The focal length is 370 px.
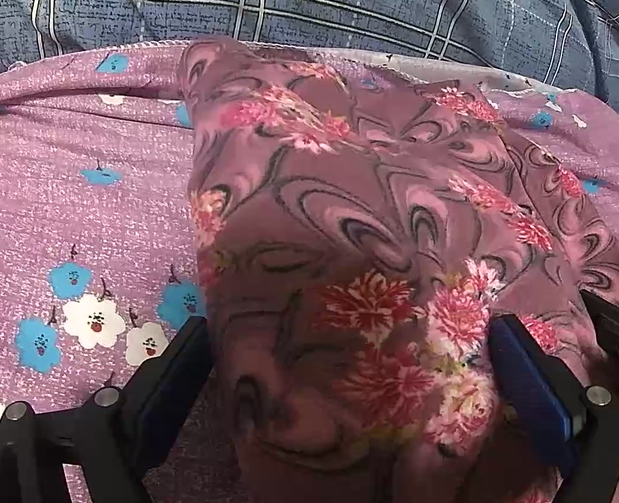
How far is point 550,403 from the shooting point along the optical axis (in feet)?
0.21

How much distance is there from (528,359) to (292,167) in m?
0.09

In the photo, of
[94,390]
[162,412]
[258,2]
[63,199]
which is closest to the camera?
[162,412]

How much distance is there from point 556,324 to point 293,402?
85 mm

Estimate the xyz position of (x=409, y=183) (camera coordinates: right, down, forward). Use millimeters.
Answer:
(34, -23, 119)

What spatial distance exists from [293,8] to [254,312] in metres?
0.21

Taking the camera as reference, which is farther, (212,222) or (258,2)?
(258,2)

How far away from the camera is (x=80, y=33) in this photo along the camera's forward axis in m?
0.17

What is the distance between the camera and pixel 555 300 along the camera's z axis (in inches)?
4.01

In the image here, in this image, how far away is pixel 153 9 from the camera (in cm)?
17.7

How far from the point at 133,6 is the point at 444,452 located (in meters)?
0.27

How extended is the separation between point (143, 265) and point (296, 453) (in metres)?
0.10

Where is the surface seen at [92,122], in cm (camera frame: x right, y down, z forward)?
(-12.4, -6.8, 17.1)

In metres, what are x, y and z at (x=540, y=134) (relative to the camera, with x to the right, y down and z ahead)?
(0.187, -0.093, 0.244)

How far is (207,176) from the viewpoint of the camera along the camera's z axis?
11.9 cm

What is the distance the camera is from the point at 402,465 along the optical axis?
7.6 centimetres

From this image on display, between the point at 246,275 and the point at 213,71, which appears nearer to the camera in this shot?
the point at 246,275

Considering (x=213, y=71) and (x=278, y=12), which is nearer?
(x=213, y=71)

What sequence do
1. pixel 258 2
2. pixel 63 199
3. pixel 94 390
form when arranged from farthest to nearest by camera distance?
1. pixel 258 2
2. pixel 63 199
3. pixel 94 390

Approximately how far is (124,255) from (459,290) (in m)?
0.12

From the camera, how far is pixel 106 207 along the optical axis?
0.478ft

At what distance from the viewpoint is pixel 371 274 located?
0.316ft

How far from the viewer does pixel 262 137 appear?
0.390 feet
